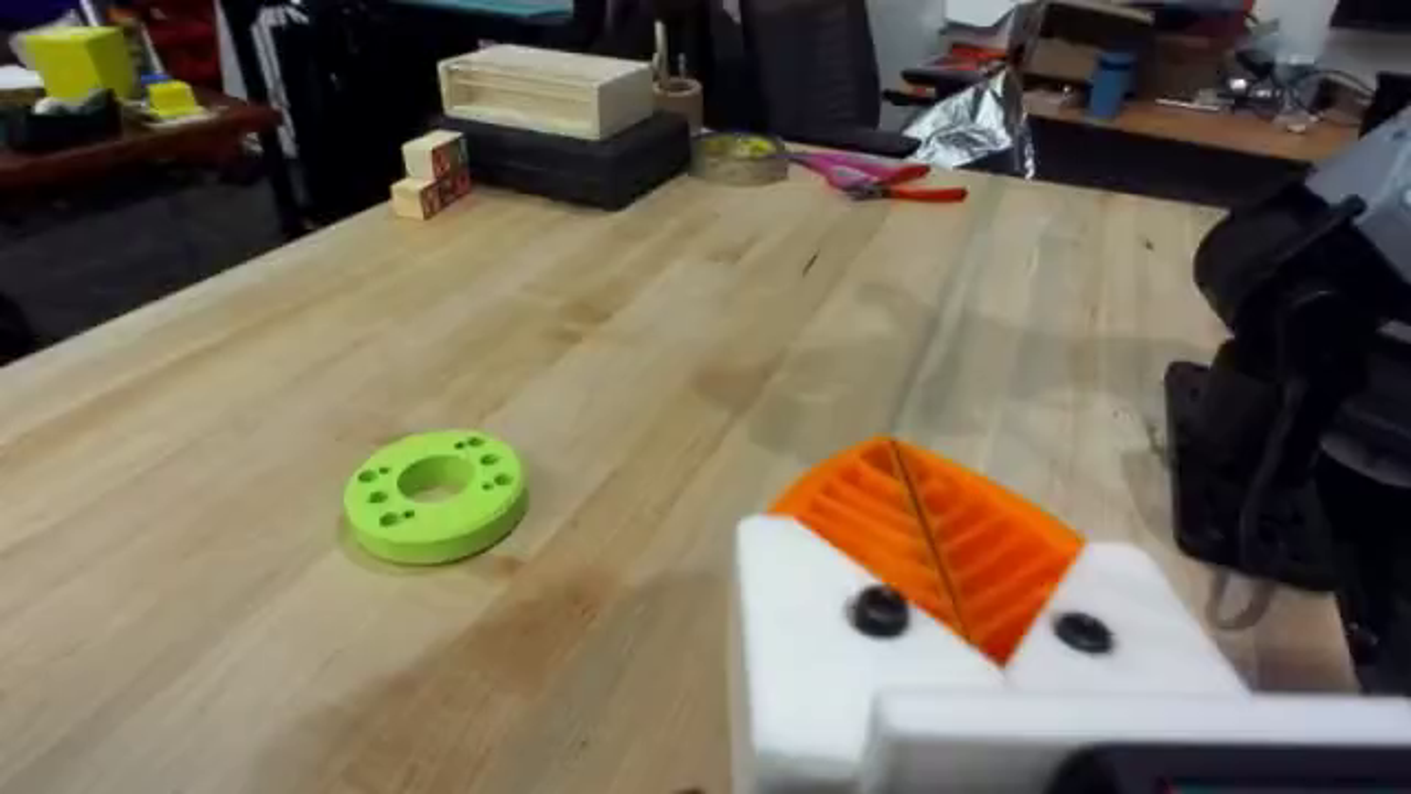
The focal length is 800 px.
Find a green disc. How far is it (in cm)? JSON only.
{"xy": [433, 495], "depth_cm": 42.1}
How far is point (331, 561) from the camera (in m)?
0.386
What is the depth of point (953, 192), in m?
0.837
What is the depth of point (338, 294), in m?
0.618
